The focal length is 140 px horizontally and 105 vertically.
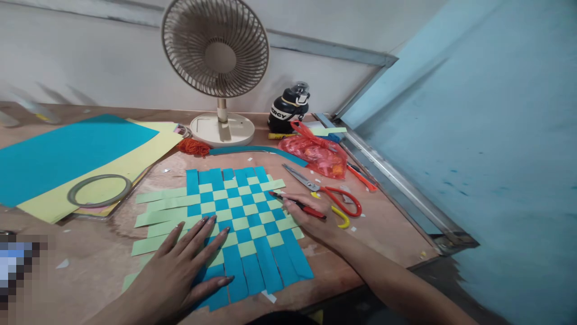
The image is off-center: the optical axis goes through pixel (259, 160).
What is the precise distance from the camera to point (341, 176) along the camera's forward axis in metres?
0.400

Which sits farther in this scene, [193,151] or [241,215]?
[193,151]

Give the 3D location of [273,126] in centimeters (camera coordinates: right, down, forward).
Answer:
(4.7, -15.7, 49.0)

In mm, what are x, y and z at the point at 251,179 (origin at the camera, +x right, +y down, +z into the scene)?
(-22, 62, 356)

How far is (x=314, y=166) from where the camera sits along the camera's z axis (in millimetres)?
414

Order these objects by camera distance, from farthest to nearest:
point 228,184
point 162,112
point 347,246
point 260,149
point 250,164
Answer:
point 162,112, point 260,149, point 250,164, point 228,184, point 347,246

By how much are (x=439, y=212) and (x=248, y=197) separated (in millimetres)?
565

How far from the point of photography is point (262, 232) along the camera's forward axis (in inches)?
11.04

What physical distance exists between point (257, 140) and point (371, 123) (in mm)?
602

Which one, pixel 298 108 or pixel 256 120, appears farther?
pixel 256 120

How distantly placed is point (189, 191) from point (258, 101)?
18.23 inches

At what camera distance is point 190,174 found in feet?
1.113

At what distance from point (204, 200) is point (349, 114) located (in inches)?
35.32

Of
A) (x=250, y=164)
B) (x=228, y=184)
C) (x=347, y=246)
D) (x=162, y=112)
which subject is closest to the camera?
(x=347, y=246)

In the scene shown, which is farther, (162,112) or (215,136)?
(162,112)

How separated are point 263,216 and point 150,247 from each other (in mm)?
205

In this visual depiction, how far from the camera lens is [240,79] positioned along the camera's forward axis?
30.7cm

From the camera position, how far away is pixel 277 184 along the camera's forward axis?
354 mm

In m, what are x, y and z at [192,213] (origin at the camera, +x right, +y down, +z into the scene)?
(-0.136, 0.139, 0.286)

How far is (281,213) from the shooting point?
30.9 cm

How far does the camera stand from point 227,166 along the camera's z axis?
0.373 metres

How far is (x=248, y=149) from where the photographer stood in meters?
0.430

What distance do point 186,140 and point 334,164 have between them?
0.416 metres
